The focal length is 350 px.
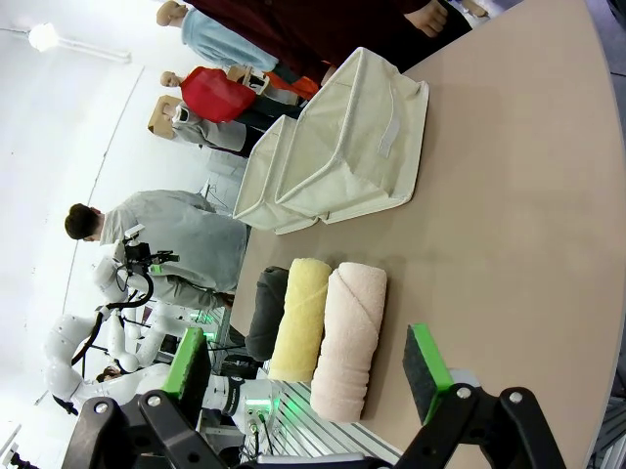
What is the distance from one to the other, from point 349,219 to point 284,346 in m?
0.256

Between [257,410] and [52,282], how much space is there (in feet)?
13.611

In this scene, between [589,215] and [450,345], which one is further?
[450,345]

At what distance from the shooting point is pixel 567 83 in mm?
282

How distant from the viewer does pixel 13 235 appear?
3412mm

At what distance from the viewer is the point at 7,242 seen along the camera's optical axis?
132.29 inches

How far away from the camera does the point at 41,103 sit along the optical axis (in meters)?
3.650

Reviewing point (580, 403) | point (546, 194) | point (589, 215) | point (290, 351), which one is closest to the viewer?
point (580, 403)

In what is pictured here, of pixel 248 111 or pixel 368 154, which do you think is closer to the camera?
pixel 368 154

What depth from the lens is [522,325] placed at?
28.5 centimetres

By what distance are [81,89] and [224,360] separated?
14.561ft

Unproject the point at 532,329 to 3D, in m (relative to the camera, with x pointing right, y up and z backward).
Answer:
(0.199, -0.080, -0.274)

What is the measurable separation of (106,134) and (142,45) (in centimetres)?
132.7

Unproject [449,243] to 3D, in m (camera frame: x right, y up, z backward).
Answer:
(0.162, -0.002, -0.404)

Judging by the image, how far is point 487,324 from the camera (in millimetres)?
323

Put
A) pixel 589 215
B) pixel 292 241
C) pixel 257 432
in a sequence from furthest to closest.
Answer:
pixel 257 432
pixel 292 241
pixel 589 215

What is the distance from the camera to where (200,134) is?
3.728 metres

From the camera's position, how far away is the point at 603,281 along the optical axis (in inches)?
8.66

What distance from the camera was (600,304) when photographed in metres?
0.219

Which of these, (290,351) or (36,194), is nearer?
(290,351)

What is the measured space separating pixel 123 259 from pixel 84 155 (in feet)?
13.363

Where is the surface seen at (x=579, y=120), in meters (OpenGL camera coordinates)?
(0.263, 0.121, -0.266)

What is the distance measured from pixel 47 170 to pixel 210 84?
2.726 m
